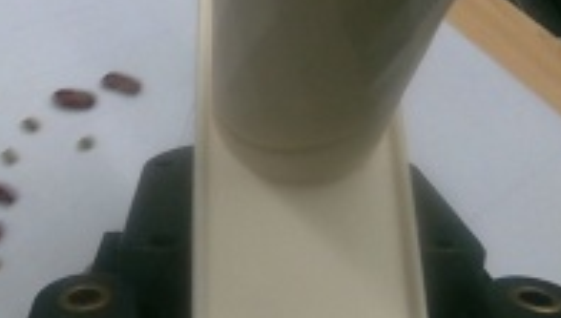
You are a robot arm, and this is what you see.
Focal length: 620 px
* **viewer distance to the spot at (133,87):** 260 mm
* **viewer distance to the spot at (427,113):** 305 mm
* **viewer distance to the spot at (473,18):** 403 mm
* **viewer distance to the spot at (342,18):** 68 mm
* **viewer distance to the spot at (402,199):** 87 mm
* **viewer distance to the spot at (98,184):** 225 mm
